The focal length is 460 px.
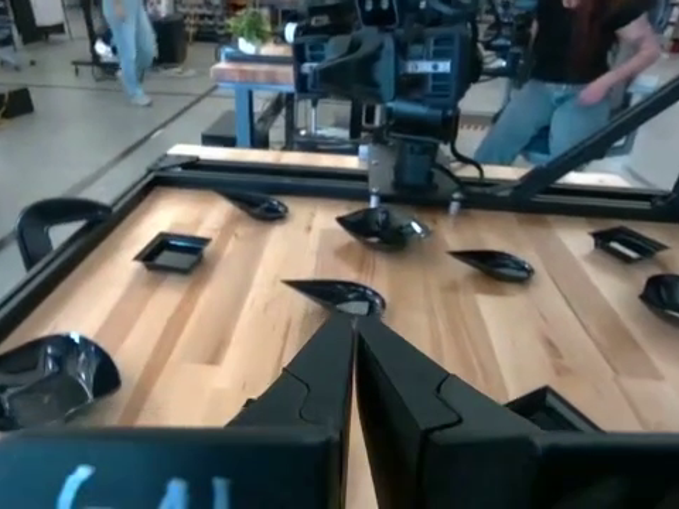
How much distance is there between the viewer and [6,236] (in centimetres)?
232.7

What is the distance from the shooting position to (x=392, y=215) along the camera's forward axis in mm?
564

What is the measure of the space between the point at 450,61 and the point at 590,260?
0.299 metres

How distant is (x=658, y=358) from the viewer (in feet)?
1.327

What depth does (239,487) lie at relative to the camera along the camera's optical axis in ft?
0.115

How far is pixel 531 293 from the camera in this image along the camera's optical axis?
0.480m

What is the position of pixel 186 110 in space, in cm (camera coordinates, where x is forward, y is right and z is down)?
(464.8, -158.5, -147.8)

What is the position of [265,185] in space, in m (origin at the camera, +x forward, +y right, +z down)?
(0.660, -0.108, -0.099)

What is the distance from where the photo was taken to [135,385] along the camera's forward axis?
0.339 m

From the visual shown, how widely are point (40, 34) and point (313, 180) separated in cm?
626.1

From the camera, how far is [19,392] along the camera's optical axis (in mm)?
299

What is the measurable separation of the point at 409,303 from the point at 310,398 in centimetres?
39.5

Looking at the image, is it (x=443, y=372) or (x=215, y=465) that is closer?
(x=215, y=465)

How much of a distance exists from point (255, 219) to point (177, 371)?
0.896 ft

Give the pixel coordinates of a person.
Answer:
(569, 71)

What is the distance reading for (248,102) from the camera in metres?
1.723

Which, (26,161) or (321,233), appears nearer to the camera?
(321,233)
